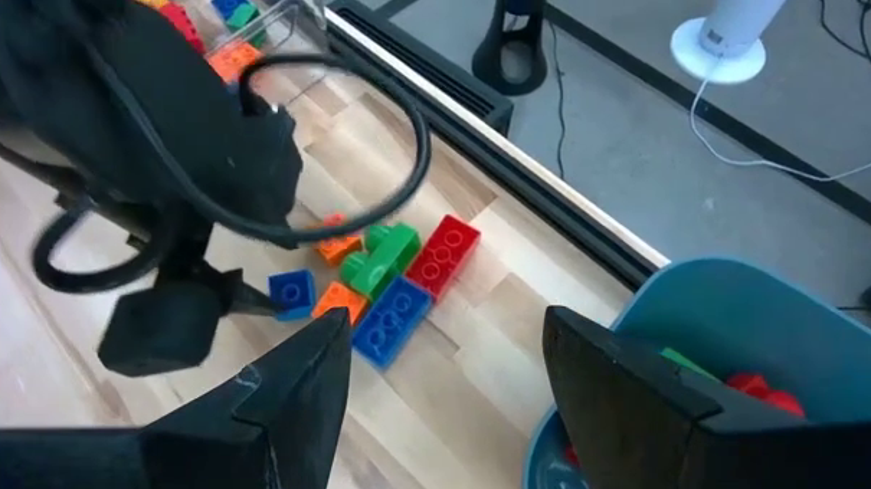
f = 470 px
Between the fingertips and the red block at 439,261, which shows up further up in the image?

The red block at 439,261 is further up in the image.

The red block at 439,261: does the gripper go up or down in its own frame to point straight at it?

Shift down.

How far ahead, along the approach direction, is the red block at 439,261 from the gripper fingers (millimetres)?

Estimated 238 millimetres.

